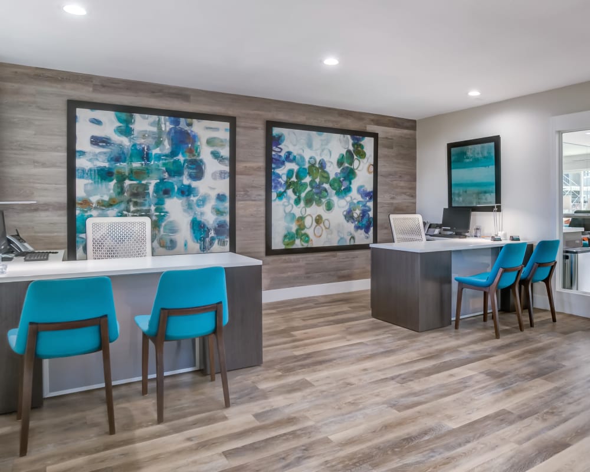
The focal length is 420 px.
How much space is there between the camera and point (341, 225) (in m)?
5.84

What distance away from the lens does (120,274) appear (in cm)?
258

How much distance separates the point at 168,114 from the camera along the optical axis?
4547 mm

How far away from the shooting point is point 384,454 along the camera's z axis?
2.04 metres

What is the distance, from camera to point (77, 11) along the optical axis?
9.31ft

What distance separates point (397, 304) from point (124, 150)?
3.21 meters

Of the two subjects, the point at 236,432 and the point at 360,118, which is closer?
the point at 236,432

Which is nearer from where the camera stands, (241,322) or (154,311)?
(154,311)

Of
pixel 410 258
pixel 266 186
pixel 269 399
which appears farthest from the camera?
pixel 266 186

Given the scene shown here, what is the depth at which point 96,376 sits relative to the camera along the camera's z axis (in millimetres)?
2775

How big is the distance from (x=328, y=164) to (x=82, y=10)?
11.3 ft

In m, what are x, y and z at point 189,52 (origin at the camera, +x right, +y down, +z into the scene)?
(-0.91, -1.57, 3.60)

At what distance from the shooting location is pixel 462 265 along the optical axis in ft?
15.0

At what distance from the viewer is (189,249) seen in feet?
15.5

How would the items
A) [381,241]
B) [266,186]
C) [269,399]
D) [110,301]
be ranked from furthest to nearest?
[381,241] → [266,186] → [269,399] → [110,301]

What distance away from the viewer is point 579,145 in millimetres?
4688

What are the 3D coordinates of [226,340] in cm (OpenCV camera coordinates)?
(-49, 76, 304)

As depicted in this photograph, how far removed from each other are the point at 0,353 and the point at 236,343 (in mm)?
1429

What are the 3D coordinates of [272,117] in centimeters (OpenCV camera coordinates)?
(-28, -147, 522)

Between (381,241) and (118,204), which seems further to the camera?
(381,241)

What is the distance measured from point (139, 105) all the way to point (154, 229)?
4.28ft

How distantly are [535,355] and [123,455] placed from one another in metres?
3.12

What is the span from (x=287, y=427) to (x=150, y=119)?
3.47m
